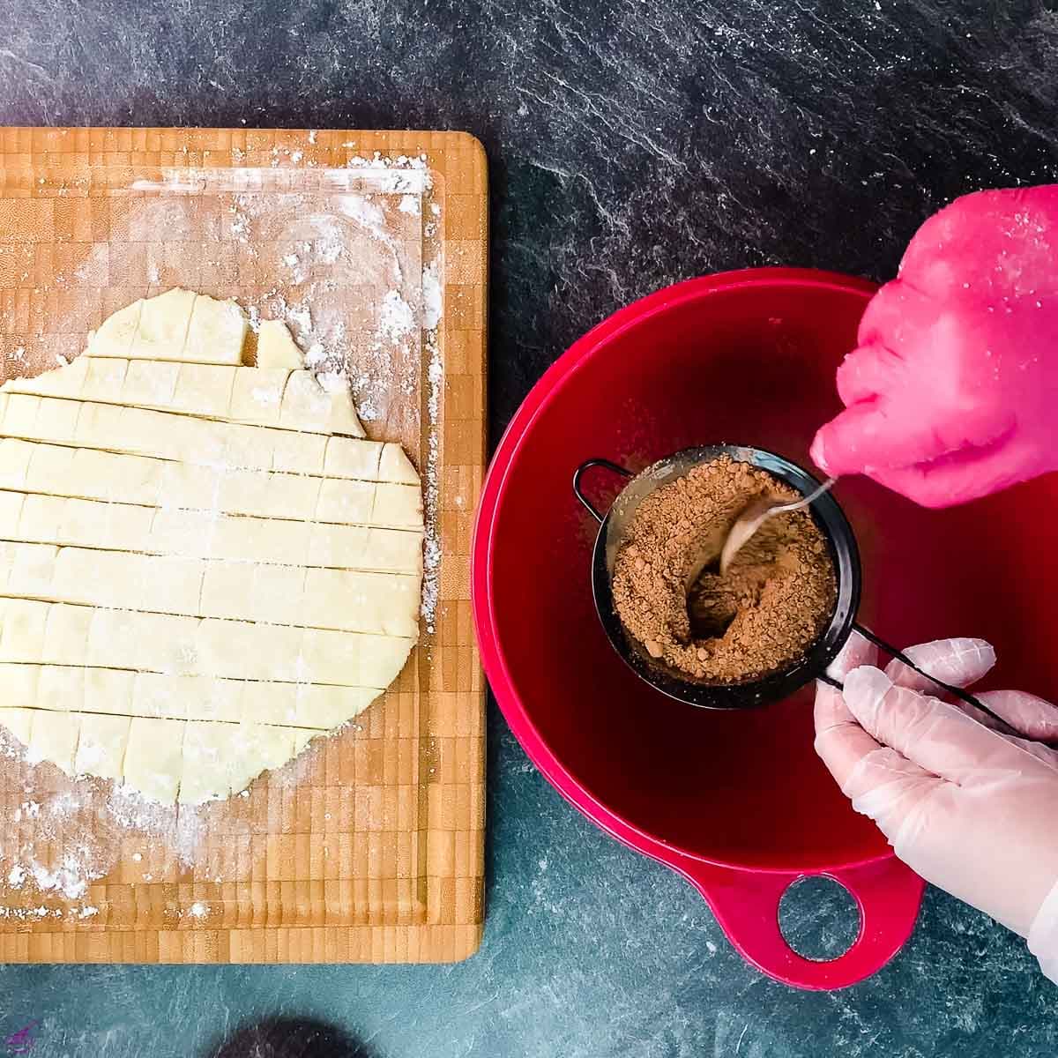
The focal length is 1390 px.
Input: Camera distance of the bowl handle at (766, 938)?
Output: I'd estimate 55.3 cm.
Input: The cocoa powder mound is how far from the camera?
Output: It's about 57.4 cm away.
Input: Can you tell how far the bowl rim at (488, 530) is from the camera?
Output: 55.4 cm.
